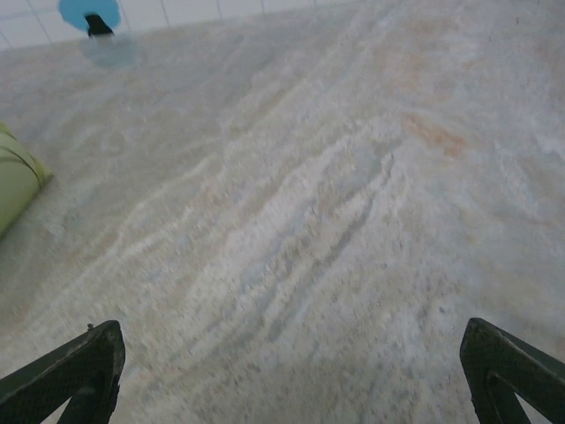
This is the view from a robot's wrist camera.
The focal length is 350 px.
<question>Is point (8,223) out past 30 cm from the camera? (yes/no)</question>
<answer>no</answer>
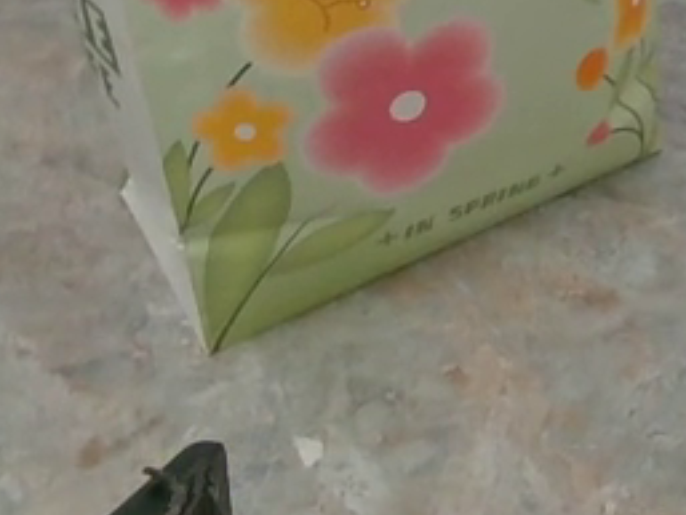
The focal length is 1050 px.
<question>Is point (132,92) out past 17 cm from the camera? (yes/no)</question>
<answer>yes</answer>
